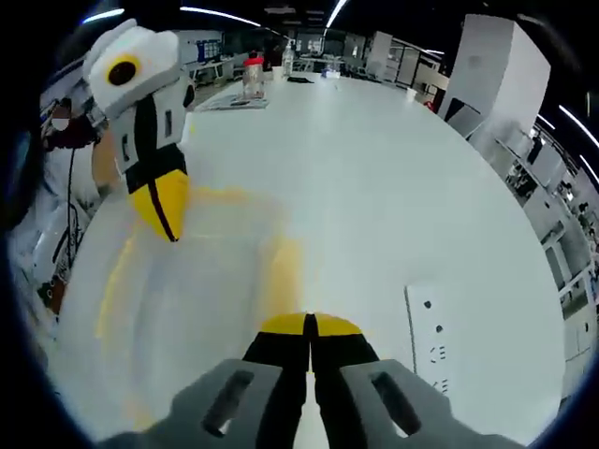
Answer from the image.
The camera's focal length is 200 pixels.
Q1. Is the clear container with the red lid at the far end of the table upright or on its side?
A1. It is standing upright.

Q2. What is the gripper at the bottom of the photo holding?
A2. It isn't holding anything.

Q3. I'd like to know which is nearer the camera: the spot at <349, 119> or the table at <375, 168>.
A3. The table at <375, 168>.

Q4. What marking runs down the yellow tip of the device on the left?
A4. A black stripe runs down the middle of the yellow tip.

